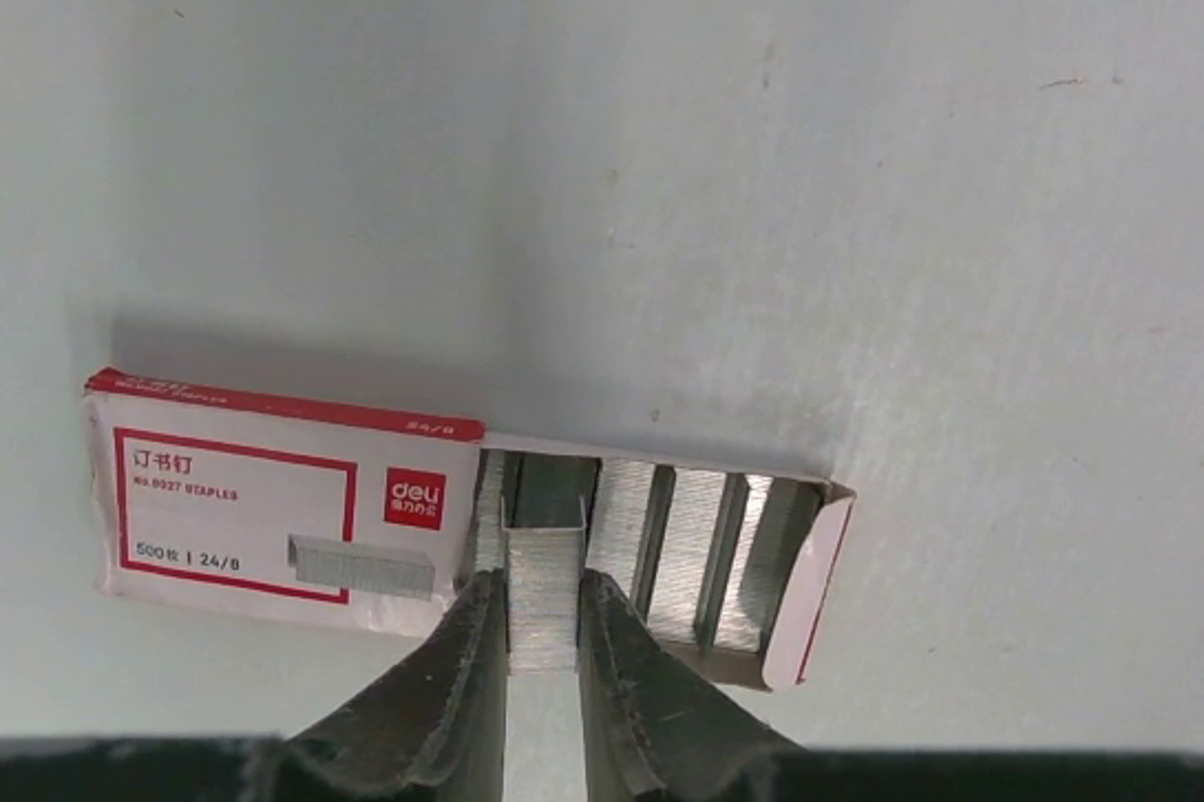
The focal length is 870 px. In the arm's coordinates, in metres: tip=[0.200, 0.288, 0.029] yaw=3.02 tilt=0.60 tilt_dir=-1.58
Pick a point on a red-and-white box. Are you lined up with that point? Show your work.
Red-and-white box: at (268, 507)
Going straight down, the gripper lands at: (546, 586)
Error right in the image ≈ -0.049 m
Error up in the image ≈ 0.015 m
Image right, in the arm's axes = (cos(yaw), sin(yaw)) = (cos(3.02), sin(3.02)) = (-0.993, 0.121)
Image up, in the arm's axes = (-sin(yaw), cos(yaw)) = (-0.121, -0.993)
Move = error right × image right + error up × image up = -0.049 × (-0.993, 0.121) + 0.015 × (-0.121, -0.993) = (0.047, -0.021) m
Goal = tip + move = (0.200, 0.288) + (0.047, -0.021) = (0.247, 0.267) m
Length of the move = √(0.047² + (-0.021)²) = 0.051 m
Lined up (within 0.02 m)? 0.051 ≥ 0.02, so no
